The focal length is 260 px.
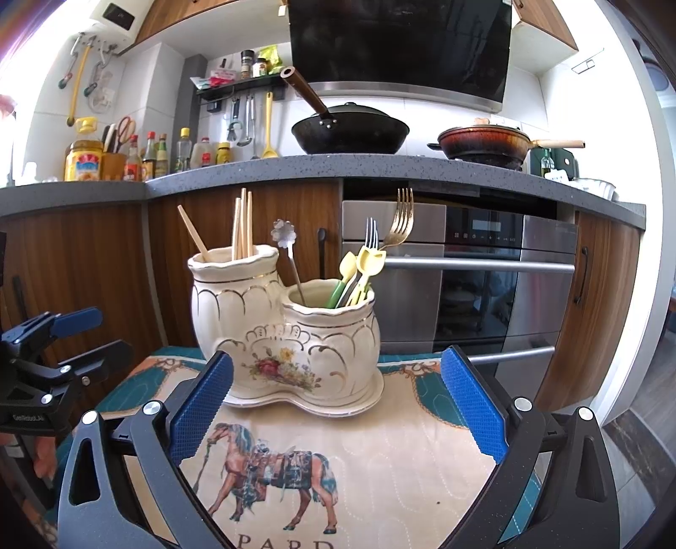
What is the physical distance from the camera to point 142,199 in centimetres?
44.4

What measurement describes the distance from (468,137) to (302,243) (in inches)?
21.99

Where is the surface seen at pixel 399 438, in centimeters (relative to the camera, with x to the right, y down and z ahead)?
(5.2, 13.7, 19.0)

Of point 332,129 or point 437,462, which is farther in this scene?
point 332,129

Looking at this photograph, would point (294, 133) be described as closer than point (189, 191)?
No

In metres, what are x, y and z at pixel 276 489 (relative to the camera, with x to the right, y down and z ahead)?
(-0.045, 0.154, 0.140)

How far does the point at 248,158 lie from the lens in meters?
0.938

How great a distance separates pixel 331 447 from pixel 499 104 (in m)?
1.262

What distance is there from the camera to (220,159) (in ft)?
2.934

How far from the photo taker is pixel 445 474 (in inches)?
5.71

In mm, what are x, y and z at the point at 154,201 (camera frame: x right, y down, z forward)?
(-426, -180, 475)

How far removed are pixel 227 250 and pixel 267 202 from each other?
25.2 centimetres

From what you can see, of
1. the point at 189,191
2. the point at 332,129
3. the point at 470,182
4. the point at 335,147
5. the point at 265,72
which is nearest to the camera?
the point at 470,182

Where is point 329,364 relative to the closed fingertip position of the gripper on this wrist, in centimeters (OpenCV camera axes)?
(-0.8, 2.7, 5.9)

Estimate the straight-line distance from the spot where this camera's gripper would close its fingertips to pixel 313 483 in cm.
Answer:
11.8

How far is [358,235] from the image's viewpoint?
0.471 m

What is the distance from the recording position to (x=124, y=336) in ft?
1.375

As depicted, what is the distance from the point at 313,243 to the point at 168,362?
0.323 meters

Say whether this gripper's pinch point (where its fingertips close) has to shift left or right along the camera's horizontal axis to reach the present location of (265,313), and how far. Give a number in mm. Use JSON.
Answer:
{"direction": "left", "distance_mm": 58}

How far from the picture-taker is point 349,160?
16.19 inches

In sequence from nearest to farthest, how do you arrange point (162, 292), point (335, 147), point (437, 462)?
point (437, 462), point (162, 292), point (335, 147)

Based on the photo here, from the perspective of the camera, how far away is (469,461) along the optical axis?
0.152 metres

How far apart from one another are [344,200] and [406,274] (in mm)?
180

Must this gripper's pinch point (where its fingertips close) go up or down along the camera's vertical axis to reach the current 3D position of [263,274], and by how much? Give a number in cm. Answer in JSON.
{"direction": "up", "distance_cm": 4.0}

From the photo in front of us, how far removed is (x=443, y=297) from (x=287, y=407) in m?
0.383

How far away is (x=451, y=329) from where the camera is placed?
0.515 m

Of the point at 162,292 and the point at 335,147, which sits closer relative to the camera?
the point at 162,292
